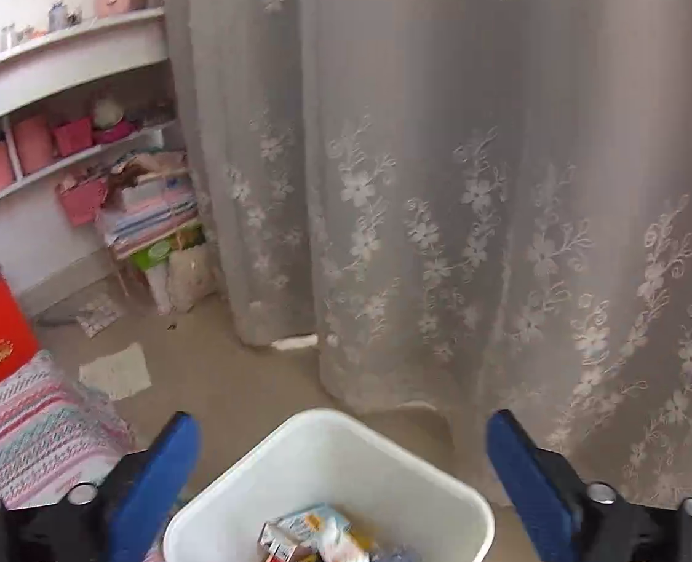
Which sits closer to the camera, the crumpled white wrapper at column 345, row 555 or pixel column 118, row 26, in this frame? the crumpled white wrapper at column 345, row 555
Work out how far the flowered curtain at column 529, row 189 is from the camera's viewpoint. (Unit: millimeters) ~294mm
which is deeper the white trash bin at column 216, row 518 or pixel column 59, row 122 pixel column 59, row 122
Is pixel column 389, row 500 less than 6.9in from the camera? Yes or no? no
